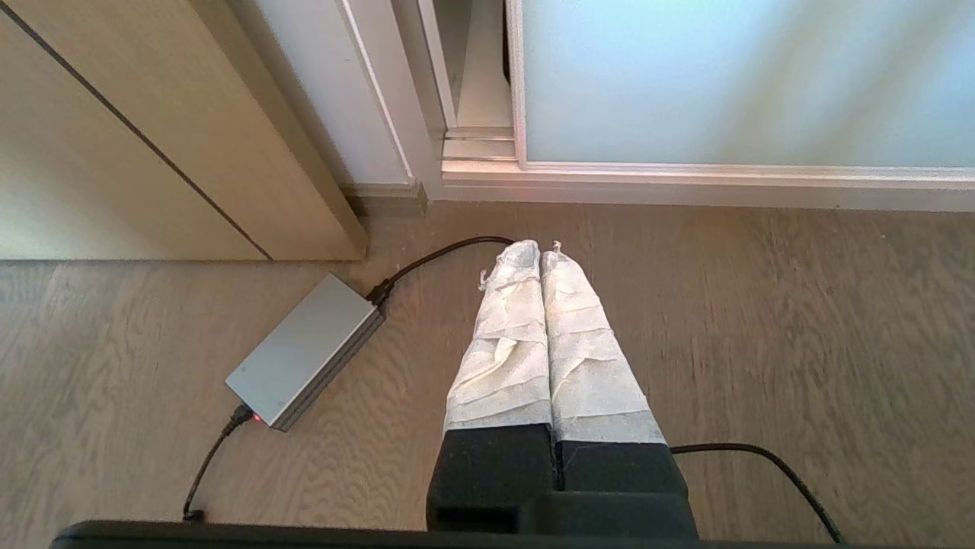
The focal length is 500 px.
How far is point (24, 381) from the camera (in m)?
0.800
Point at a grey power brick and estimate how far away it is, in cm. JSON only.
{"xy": [305, 353], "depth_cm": 71.4}
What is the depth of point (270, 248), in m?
0.782
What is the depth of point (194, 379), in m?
0.777
